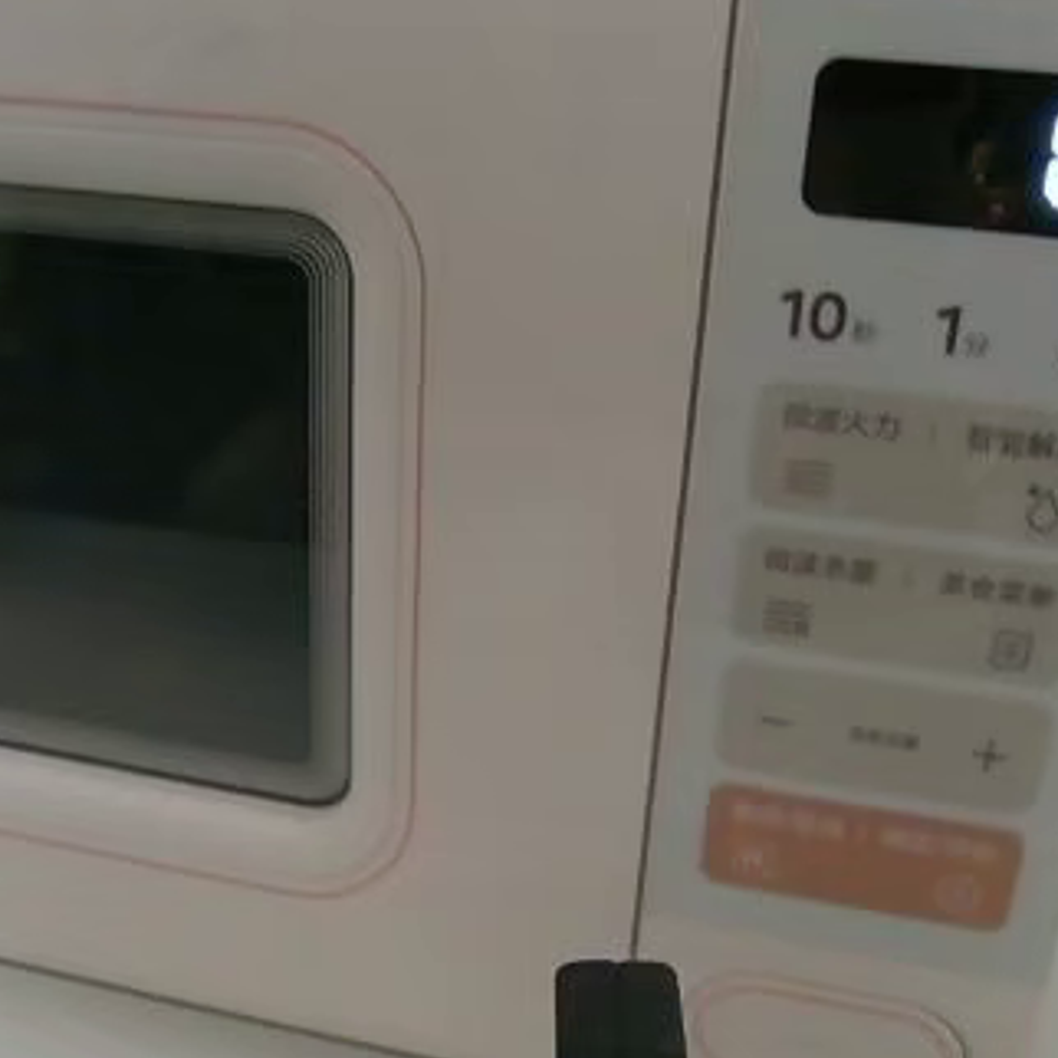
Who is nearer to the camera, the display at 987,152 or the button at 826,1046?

display

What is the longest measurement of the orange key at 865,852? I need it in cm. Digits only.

5.8

